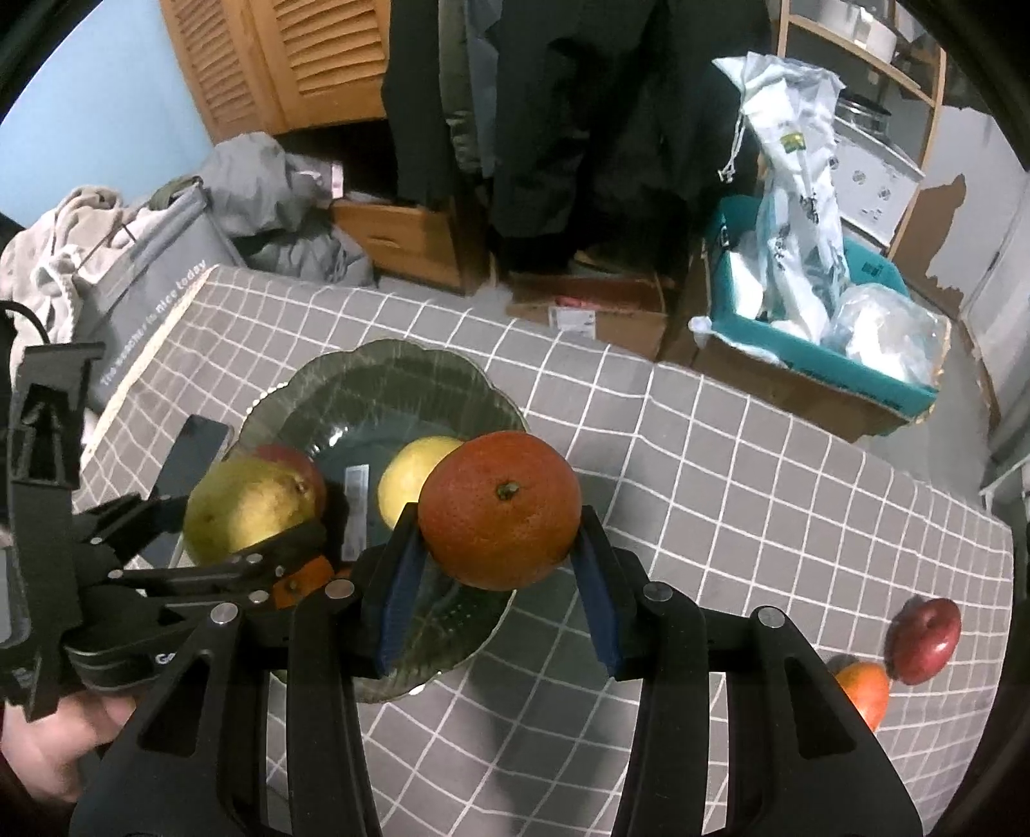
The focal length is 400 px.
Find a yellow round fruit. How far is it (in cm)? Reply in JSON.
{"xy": [402, 481], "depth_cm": 21.2}
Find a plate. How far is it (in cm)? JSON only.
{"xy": [348, 408], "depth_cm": 30.6}
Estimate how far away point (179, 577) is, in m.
0.100
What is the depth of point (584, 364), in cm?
28.6
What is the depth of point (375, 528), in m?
0.262
